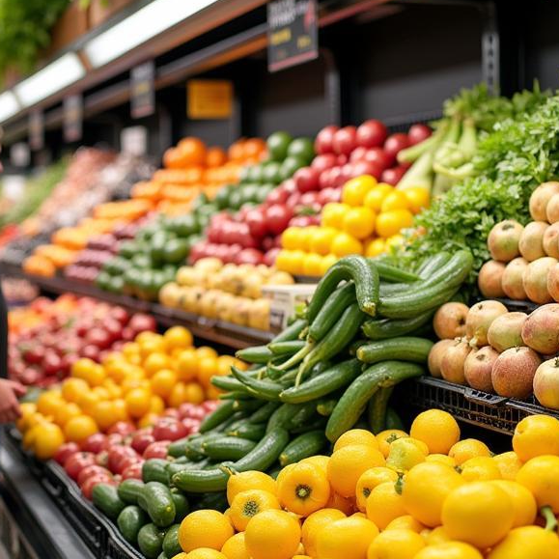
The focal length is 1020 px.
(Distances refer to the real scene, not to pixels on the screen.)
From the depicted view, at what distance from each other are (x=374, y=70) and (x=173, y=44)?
3.09 feet

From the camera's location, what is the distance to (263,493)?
2.28m

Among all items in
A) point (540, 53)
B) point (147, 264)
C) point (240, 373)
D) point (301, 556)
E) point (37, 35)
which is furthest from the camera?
point (37, 35)

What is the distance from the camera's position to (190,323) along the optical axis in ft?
15.3

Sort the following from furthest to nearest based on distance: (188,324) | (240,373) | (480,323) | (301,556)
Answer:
(188,324), (240,373), (480,323), (301,556)

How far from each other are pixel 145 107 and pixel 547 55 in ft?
9.00

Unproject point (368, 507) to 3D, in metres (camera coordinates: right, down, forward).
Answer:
(0.18, 0.45, 2.03)

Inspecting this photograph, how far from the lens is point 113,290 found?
18.8ft

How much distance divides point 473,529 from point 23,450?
9.81ft

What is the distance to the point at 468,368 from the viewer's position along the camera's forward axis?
2.41 m

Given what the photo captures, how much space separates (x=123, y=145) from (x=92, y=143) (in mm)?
1623

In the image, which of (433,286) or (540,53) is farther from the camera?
(540,53)

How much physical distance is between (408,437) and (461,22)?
2.36m

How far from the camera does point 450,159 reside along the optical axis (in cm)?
367

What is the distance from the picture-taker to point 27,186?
37.9 ft

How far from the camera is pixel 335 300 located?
279cm

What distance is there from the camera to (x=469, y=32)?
13.5 ft

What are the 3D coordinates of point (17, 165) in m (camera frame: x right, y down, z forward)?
(-3.27, -1.42, 12.77)

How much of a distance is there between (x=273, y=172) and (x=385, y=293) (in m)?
2.64

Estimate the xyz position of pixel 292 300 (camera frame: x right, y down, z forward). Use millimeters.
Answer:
(41, 71, 3398)

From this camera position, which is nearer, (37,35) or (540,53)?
(540,53)

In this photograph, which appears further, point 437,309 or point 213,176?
point 213,176

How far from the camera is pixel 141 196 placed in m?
7.23
